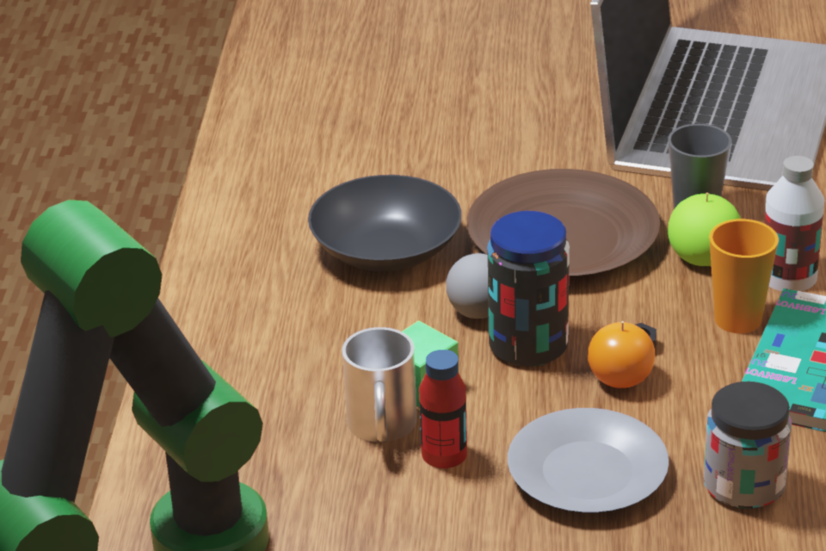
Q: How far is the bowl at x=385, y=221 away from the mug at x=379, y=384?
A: 0.38 m
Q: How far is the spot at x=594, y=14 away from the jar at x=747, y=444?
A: 0.61 m
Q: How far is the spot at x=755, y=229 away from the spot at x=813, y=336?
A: 0.12 m
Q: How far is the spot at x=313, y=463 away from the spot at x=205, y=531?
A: 0.17 m
